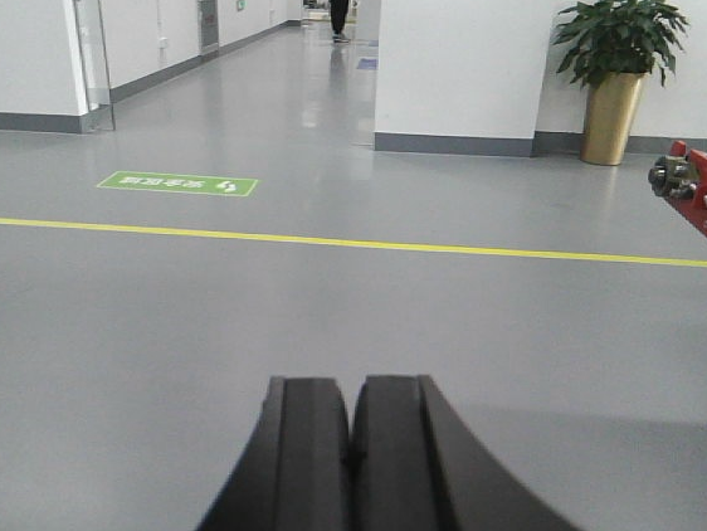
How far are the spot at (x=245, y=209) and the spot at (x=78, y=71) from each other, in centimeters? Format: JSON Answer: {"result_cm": 167.0}
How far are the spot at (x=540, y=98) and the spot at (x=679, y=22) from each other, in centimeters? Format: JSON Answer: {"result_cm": 78.7}
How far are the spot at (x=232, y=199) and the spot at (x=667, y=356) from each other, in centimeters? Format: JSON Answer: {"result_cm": 182.8}
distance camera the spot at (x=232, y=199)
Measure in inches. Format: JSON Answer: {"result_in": 108.9}
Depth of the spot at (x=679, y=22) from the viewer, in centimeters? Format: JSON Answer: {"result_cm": 329.5}
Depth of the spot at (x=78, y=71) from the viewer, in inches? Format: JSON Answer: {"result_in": 139.4}
